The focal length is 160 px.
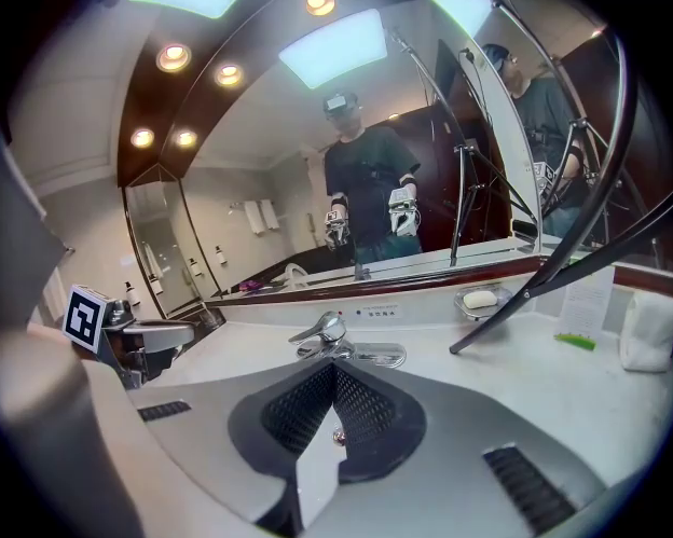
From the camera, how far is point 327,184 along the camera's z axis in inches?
36.90

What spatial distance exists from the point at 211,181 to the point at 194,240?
64.0cm

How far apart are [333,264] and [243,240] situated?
3.530ft

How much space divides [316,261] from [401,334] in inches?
70.77

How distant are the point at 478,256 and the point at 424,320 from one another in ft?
1.53

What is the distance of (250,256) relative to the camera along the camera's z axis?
1.57 metres

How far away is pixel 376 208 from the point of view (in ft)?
2.74

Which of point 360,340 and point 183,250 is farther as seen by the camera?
point 183,250

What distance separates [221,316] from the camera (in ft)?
2.58

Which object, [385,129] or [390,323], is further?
[385,129]

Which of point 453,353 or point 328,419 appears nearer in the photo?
point 328,419

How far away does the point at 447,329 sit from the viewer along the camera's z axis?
0.30m

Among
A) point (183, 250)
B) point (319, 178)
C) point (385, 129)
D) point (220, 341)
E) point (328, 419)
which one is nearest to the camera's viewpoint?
point (328, 419)

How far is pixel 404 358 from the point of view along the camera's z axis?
0.920 feet

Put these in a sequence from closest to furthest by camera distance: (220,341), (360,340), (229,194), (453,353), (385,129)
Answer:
1. (453,353)
2. (360,340)
3. (220,341)
4. (385,129)
5. (229,194)

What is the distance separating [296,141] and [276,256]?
1.39 meters

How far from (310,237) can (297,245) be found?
22.0 cm

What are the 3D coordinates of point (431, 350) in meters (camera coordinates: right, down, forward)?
(0.187, 0.159, 0.272)

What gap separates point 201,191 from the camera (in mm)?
1167

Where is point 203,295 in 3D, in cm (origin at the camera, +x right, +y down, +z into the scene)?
(-112.1, 21.9, 113.6)

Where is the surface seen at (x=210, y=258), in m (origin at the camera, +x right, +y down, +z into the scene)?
(-1.093, -0.102, 1.214)

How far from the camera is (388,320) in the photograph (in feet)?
1.23

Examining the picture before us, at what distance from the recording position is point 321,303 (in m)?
0.44
